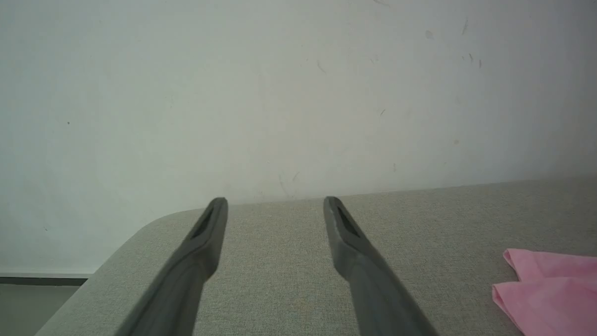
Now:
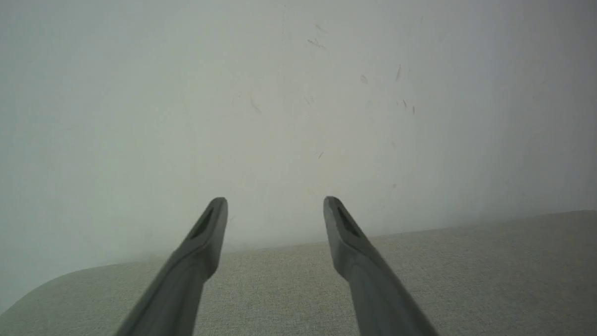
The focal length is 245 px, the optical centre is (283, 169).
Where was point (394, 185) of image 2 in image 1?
[456, 140]
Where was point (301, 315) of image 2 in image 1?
[372, 233]
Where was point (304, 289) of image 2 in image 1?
[372, 218]
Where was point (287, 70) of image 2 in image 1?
[353, 31]
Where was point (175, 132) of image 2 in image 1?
[253, 96]
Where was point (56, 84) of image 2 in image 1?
[158, 59]
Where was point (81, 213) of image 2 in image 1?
[178, 167]
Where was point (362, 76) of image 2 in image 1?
[427, 31]
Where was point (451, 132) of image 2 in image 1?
[521, 85]
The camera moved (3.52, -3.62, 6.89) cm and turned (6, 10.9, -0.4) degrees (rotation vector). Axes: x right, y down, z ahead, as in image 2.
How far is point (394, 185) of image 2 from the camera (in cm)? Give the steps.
In image 1: (456, 140)
Lens distortion: small
With the camera's turn undone = (456, 140) rotated by (-6, -10.9, 0.4) degrees = (393, 168)
Parallax in y = 168 - 185 = -17 px
Pixels from centre = 168 - 169 = -1 px
Depth = (focal length * move down - pixels from centre * move ahead) / parallax = (245 * (-3.62) - (-1) * 6.89) / (-17) = (-886.9 - (-6.89)) / (-17) = -880.01 / (-17) = 51.8 cm
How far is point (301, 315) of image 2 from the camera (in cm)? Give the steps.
In image 1: (372, 233)
Lens distortion: small
With the camera's turn undone = (372, 233) rotated by (-6, -10.9, 0.4) degrees = (324, 258)
Parallax in y = 258 - 315 = -57 px
Pixels from centre = 258 - 169 = 89 px
Depth = (focal length * move down - pixels from centre * move ahead) / parallax = (245 * (-3.62) - 89 * 6.89) / (-57) = (-886.9 - 613.21) / (-57) = -1500.11 / (-57) = 26.3 cm
